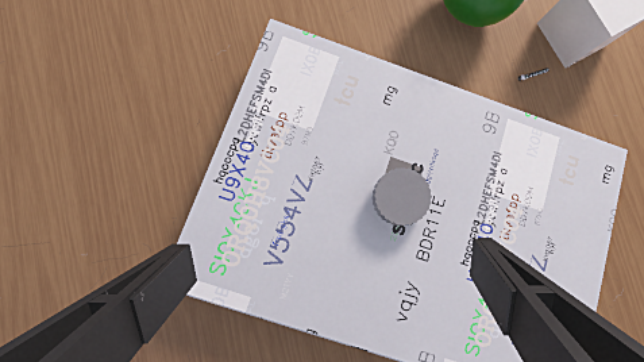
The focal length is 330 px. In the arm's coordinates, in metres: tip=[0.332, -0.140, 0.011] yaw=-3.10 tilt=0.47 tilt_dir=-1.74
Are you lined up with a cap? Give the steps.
Cap: pixel (401, 196)
Where the gripper would land: (329, 249)
Gap right in the picture ≈ 0.039 m
Gap up in the picture ≈ 0.028 m
Picture right, in the arm's axes = (cos(yaw), sin(yaw)) = (cos(-3.10), sin(-3.10)) = (-0.999, -0.042)
Picture up, in the arm's axes = (-sin(yaw), cos(yaw)) = (0.042, -0.999)
Move = gap right × picture right + gap up × picture up = 0.039 × (-0.999, -0.042) + 0.028 × (0.042, -0.999) = (-0.038, -0.030) m
New position = tip + move = (0.332, -0.140) + (-0.038, -0.030) = (0.294, -0.170) m
Length of the move = √((-0.038)² + (-0.030)²) = 0.048 m
Lined up (within 0.02 m)? 0.048 ≥ 0.02, so no
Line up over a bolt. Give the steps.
Bolt: pixel (531, 74)
Where the gripper would land: (329, 249)
Gap right in the picture ≈ 0.142 m
Gap up in the picture ≈ 0.117 m
Picture right, in the arm's axes = (cos(yaw), sin(yaw)) = (cos(-3.10), sin(-3.10)) = (-0.999, -0.042)
Picture up, in the arm's axes = (-sin(yaw), cos(yaw)) = (0.042, -0.999)
Move = gap right × picture right + gap up × picture up = 0.142 × (-0.999, -0.042) + 0.117 × (0.042, -0.999) = (-0.137, -0.123) m
New position = tip + move = (0.332, -0.140) + (-0.137, -0.123) = (0.195, -0.263) m
Length of the move = √((-0.137)² + (-0.123)²) = 0.184 m
Lined up to begin with (within 0.02 m)? 0.184 ≥ 0.02, so no
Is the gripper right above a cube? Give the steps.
Cube: pixel (596, 12)
Where the gripper would land: (329, 249)
Gap right in the picture ≈ 0.163 m
Gap up in the picture ≈ 0.141 m
Picture right, in the arm's axes = (cos(yaw), sin(yaw)) = (cos(-3.10), sin(-3.10)) = (-0.999, -0.042)
Picture up, in the arm's axes = (-sin(yaw), cos(yaw)) = (0.042, -0.999)
Move = gap right × picture right + gap up × picture up = 0.163 × (-0.999, -0.042) + 0.141 × (0.042, -0.999) = (-0.157, -0.148) m
New position = tip + move = (0.332, -0.140) + (-0.157, -0.148) = (0.175, -0.288) m
Length of the move = √((-0.157)² + (-0.148)²) = 0.216 m
Lined up (within 0.02 m)? 0.216 ≥ 0.02, so no
